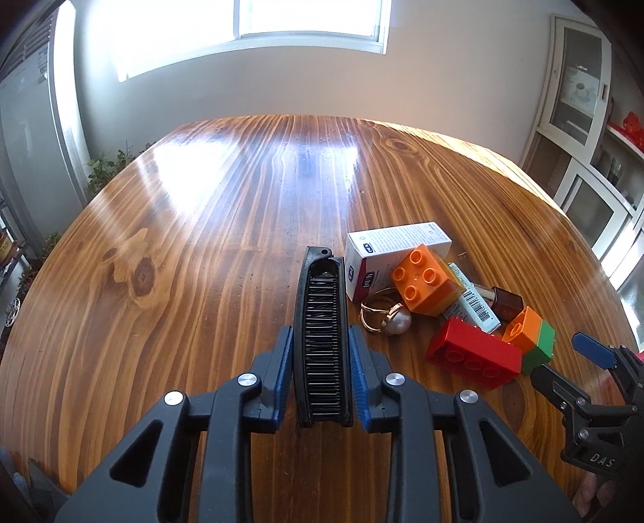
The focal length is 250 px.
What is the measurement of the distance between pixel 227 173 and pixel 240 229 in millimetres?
131

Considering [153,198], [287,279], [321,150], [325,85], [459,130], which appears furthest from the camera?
[459,130]

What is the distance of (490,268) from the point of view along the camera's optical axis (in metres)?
0.212

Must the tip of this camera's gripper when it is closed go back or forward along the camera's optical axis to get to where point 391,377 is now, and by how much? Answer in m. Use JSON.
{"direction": "back", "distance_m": 0.053}

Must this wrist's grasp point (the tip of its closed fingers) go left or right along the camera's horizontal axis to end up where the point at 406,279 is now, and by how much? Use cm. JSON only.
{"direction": "right", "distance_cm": 5.6}

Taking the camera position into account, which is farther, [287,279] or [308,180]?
[308,180]

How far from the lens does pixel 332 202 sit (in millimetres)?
265

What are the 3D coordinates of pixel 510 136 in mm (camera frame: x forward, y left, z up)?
(935, -1093, 751)

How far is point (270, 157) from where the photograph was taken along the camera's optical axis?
34.3 centimetres

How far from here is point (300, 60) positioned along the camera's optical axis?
79.2 cm

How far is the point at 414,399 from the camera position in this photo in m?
0.067

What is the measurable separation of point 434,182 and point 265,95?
38.20 inches

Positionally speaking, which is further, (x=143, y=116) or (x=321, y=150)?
(x=143, y=116)

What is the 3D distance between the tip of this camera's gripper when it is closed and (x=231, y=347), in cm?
6.2

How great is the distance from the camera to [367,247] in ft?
0.489

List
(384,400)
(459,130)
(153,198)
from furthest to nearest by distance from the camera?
(459,130)
(153,198)
(384,400)

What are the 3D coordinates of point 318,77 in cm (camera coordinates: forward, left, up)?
(85.4, -0.2, 84.3)

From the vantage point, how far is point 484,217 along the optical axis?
0.278 metres

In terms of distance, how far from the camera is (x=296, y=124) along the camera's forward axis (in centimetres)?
47.6

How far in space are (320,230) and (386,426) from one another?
188 mm

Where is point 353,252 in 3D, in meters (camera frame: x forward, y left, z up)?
(0.153, -0.023, 0.010)

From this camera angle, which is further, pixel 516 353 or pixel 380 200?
pixel 380 200

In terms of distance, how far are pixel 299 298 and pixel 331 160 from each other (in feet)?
0.922

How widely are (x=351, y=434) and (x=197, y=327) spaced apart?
0.405ft

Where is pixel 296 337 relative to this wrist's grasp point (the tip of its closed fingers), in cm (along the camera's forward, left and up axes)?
(-1.9, 1.0, 0.3)

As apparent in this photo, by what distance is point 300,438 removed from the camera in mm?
115

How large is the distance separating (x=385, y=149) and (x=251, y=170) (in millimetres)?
245
